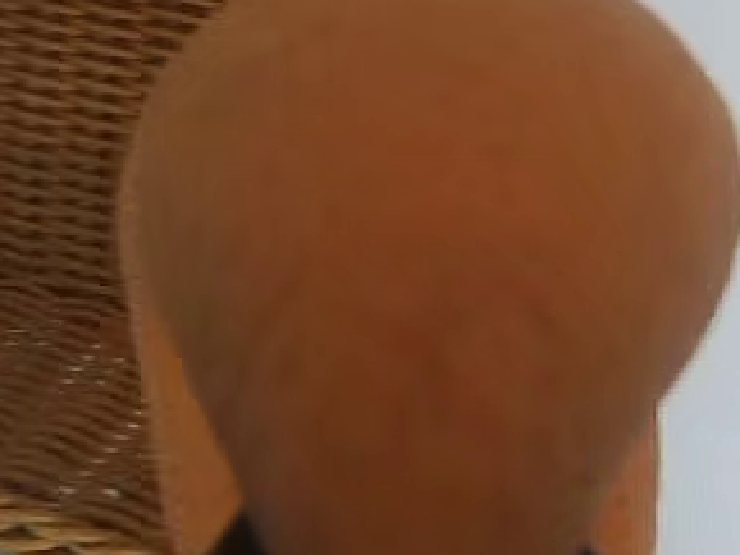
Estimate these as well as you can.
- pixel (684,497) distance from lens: 32.8 cm
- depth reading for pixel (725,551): 32.5 cm
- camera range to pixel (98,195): 37.1 cm
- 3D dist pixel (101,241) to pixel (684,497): 17.2 cm
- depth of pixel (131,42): 36.0 cm
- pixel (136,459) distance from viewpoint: 32.0 cm
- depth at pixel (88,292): 37.6 cm
